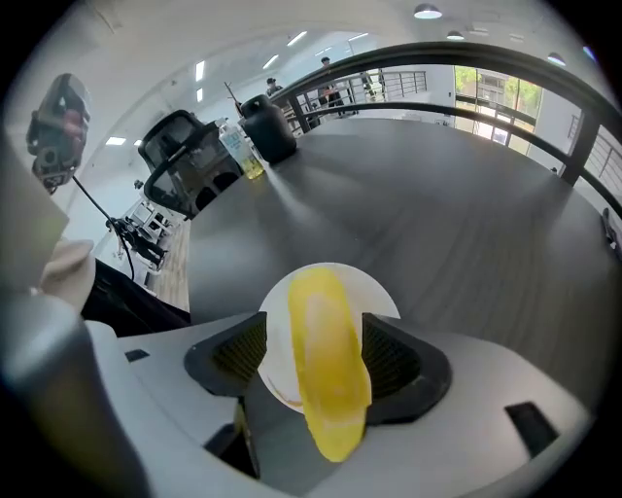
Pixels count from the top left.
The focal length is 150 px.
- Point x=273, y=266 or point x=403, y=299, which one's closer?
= point x=403, y=299
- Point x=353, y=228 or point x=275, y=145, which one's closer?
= point x=353, y=228
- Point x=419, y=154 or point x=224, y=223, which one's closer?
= point x=419, y=154
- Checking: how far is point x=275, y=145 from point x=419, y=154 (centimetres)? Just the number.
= 39.1
